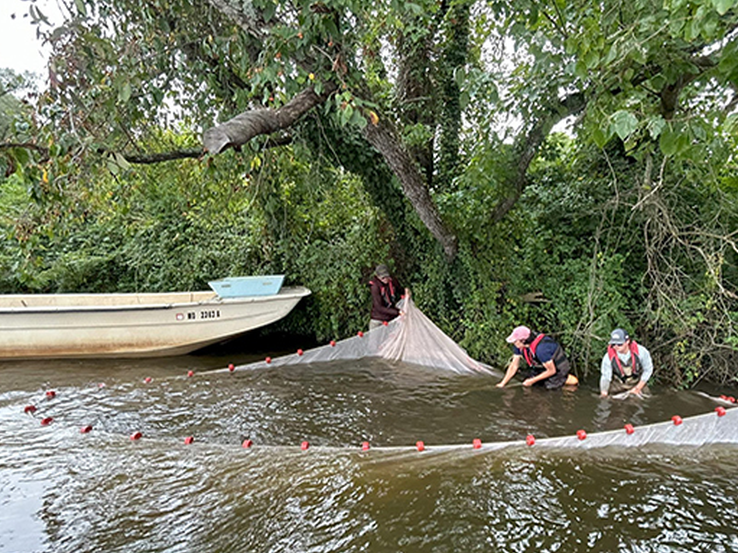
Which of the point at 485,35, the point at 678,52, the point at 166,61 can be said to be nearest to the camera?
the point at 678,52

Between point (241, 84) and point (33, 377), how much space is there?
4834 millimetres

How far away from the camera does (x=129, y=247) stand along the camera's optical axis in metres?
9.90

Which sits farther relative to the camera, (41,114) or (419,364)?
(419,364)

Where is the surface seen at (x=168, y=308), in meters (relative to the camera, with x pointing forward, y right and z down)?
(7.15, -3.01, 0.48)

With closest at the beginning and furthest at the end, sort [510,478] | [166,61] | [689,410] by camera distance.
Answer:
[510,478] < [689,410] < [166,61]

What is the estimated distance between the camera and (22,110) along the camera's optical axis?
14.8 feet

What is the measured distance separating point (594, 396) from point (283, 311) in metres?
4.60

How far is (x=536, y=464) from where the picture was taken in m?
3.48

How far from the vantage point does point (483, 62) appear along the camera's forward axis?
22.3 feet

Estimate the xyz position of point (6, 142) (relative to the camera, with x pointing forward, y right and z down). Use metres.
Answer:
(3.21, -2.38, -0.89)

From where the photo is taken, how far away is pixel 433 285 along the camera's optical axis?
6.75 meters

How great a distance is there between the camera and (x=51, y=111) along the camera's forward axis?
14.8 ft

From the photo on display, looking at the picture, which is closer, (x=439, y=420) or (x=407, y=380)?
(x=439, y=420)

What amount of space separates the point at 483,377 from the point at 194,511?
353cm

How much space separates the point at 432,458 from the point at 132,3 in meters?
5.29

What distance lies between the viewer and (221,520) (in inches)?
119

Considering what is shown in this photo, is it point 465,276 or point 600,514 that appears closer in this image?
point 600,514

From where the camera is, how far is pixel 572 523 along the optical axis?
280 centimetres

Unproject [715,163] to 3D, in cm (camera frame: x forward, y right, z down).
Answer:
(333, 275, -89)

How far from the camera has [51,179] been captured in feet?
11.2

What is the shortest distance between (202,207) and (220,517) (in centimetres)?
533

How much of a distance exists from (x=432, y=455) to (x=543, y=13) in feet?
11.9
